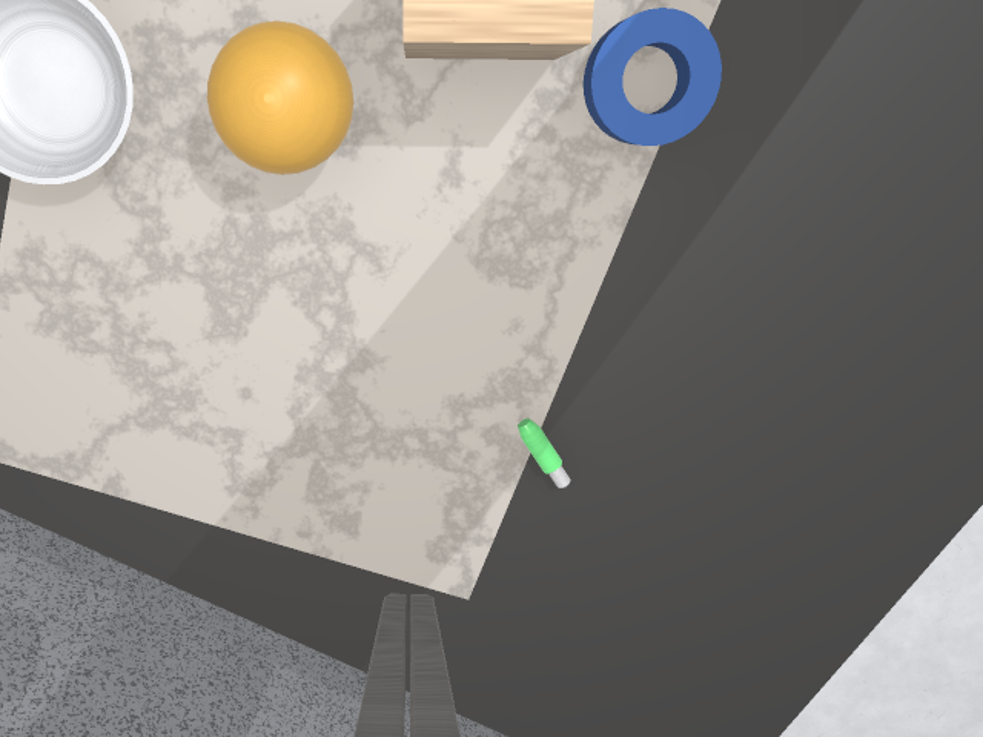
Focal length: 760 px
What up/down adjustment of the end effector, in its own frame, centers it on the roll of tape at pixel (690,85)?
10.7 centimetres up.
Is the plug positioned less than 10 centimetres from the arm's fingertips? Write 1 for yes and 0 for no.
0
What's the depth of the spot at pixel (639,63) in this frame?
Approx. 37.5 centimetres.
